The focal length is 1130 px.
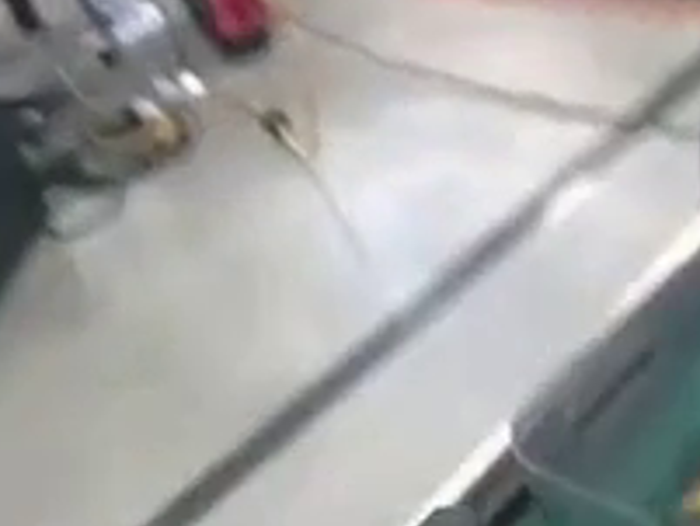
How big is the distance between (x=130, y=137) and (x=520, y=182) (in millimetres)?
1141

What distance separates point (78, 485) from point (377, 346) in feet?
1.89

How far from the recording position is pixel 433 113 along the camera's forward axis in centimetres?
279.2

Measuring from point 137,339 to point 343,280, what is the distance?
0.43m

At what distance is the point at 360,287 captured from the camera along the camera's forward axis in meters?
2.25

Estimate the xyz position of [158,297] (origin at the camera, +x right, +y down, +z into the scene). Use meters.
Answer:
(-0.395, 0.077, 2.431)

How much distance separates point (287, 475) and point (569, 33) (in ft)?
5.30

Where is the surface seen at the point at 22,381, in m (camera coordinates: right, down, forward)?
(-0.645, 0.240, 2.314)

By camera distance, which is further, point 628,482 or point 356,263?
point 356,263

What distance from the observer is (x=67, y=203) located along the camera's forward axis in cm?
294.2

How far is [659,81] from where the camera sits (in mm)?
2614

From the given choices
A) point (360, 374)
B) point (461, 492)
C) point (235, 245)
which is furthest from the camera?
point (235, 245)

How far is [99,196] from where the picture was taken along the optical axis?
2913mm

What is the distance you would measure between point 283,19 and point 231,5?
0.26 meters

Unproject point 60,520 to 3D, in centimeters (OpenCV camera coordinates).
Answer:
(-47.8, 43.3, 191.1)

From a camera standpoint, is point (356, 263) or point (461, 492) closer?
point (461, 492)

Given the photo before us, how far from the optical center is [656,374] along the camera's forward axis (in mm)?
435

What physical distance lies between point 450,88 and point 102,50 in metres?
1.25

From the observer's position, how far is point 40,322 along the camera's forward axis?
2484mm

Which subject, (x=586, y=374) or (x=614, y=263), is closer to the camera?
(x=586, y=374)

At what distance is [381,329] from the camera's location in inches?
83.38

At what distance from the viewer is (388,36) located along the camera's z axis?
3.27m

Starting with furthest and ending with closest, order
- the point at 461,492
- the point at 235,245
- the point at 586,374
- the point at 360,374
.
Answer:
the point at 235,245 → the point at 360,374 → the point at 461,492 → the point at 586,374
